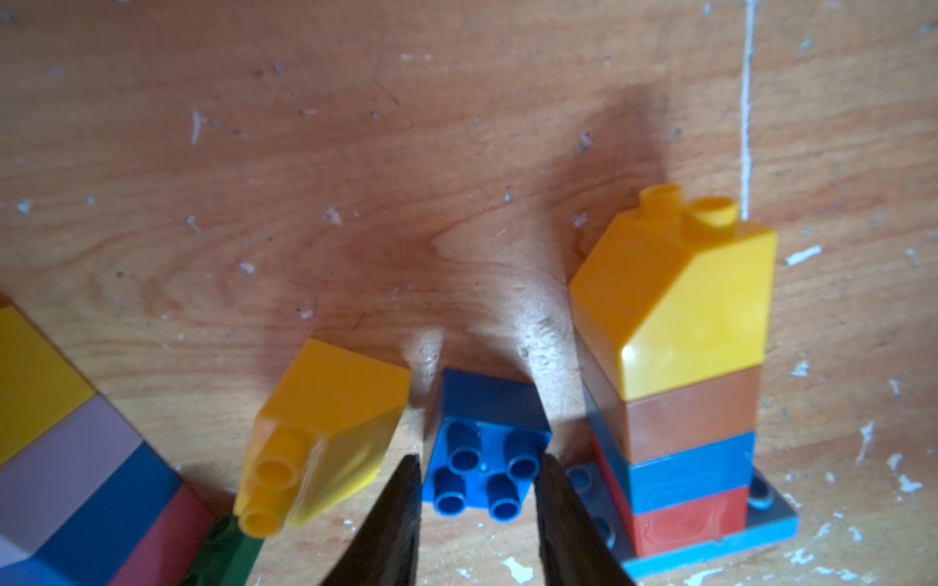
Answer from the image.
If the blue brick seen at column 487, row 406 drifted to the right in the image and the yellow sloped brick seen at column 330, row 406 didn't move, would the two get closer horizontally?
No
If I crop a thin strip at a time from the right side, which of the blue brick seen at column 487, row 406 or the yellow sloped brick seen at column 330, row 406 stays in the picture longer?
The yellow sloped brick
